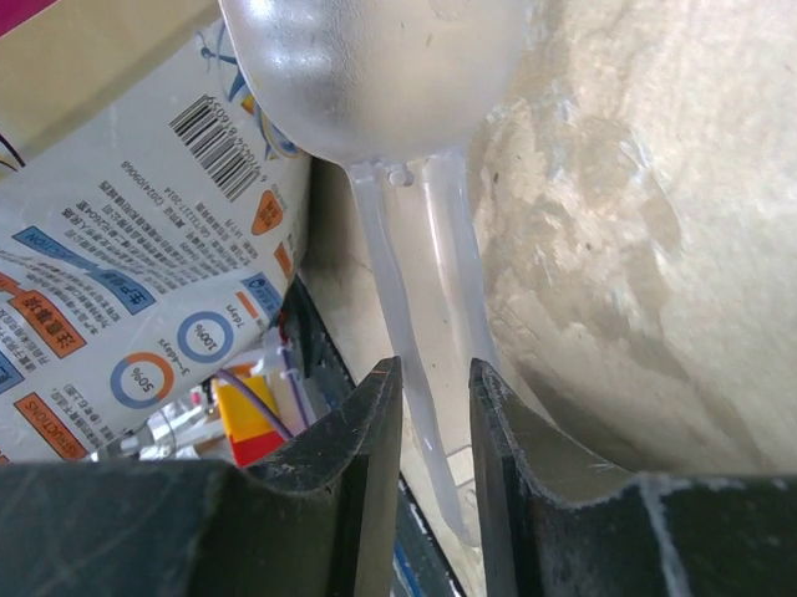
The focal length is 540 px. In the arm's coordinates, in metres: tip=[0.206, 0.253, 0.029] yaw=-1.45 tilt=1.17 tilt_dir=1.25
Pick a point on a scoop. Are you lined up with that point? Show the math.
Scoop: pixel (379, 75)
Spot straight below the gripper: (516, 380)
Error right in the image ≈ 0.008 m, ignoring height (the point only appears left of the landing spot because of the viewpoint)
Error up in the image ≈ 0.083 m
Image right, in the arm's axes = (cos(yaw), sin(yaw)) = (cos(-1.45), sin(-1.45)) = (0.121, -0.993)
Image up, in the arm's axes = (-sin(yaw), cos(yaw)) = (0.993, 0.121)
Move = error right × image right + error up × image up = 0.008 × (0.121, -0.993) + 0.083 × (0.993, 0.121) = (0.083, 0.002) m
Target = tip + move = (0.206, 0.253) + (0.083, 0.002) = (0.289, 0.255) m
Distance to move = √(0.083² + 0.002²) = 0.083 m
Lined up (within 0.02 m)? 0.083 ≥ 0.02, so no
